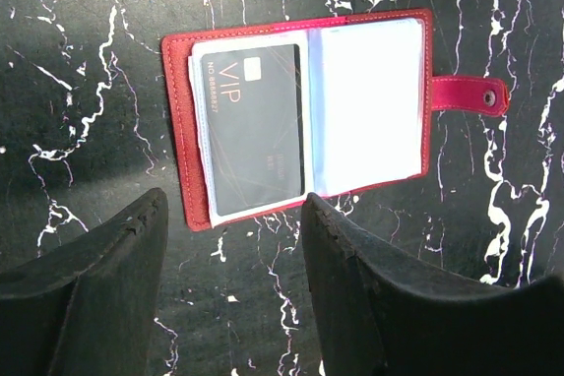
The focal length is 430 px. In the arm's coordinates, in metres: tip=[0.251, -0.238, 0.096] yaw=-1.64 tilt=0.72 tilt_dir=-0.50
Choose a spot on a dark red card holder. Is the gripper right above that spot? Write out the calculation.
Dark red card holder: at (454, 93)
Where the gripper would land: (185, 151)
Gap right in the image ≈ 0.167 m
Gap up in the image ≈ 0.026 m
Image right, in the arm's axes = (cos(yaw), sin(yaw)) = (cos(-1.64), sin(-1.64)) = (-0.069, -0.998)
Image up, in the arm's axes = (-sin(yaw), cos(yaw)) = (0.998, -0.069)
Move = gap right * image right + gap up * image up = 0.167 * (-0.069, -0.998) + 0.026 * (0.998, -0.069) = (0.014, -0.168) m
Goal = tip + move = (0.251, -0.238) + (0.014, -0.168) = (0.265, -0.406) m
Distance to move = sqrt(0.014^2 + (-0.168)^2) = 0.169 m
Lined up (within 0.02 m)? 0.169 >= 0.02, so no
